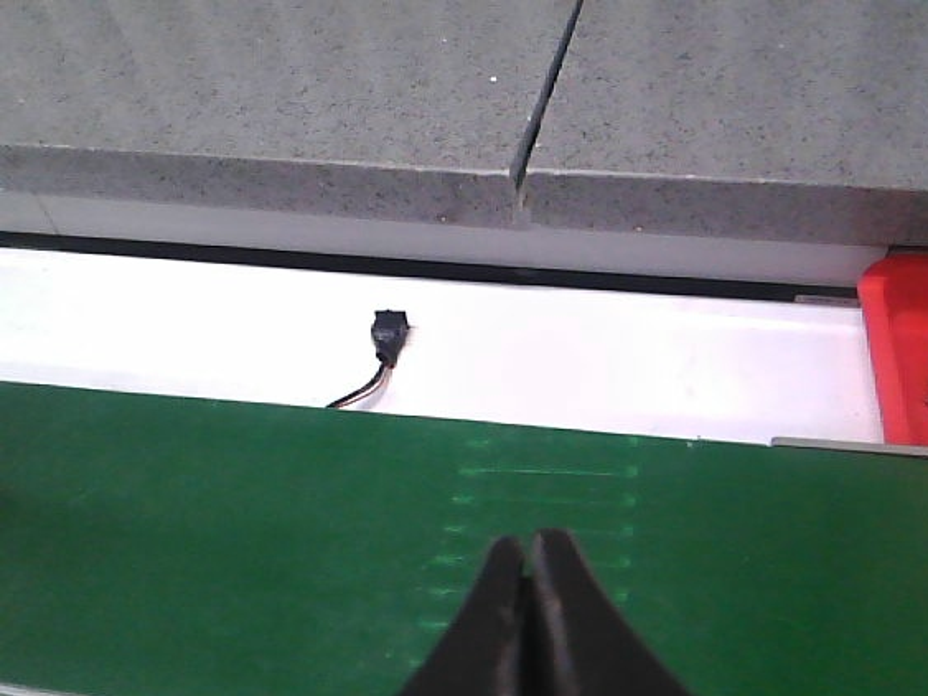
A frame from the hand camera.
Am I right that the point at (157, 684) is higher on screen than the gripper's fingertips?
No
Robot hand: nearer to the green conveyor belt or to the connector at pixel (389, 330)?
The green conveyor belt
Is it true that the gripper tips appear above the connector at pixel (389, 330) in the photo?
No
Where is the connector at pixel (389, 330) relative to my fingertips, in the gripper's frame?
Left: 3.5 inches; down: 3.1 inches; forward: 15.2 inches
